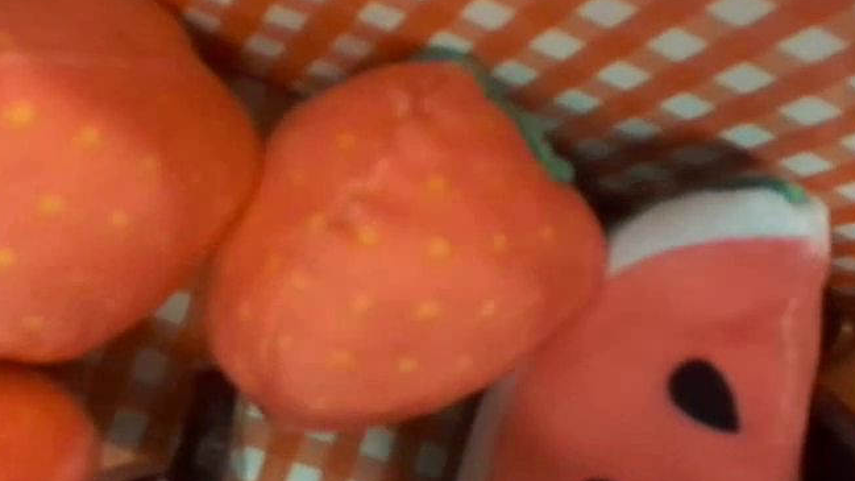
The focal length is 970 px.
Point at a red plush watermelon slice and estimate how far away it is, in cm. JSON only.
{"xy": [634, 421], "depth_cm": 13.7}
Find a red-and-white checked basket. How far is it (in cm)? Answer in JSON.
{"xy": [777, 1], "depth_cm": 11.0}
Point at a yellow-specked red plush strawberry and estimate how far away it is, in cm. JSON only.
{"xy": [405, 245], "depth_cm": 13.1}
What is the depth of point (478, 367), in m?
0.140
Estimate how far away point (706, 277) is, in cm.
13.8
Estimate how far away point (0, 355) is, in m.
0.137
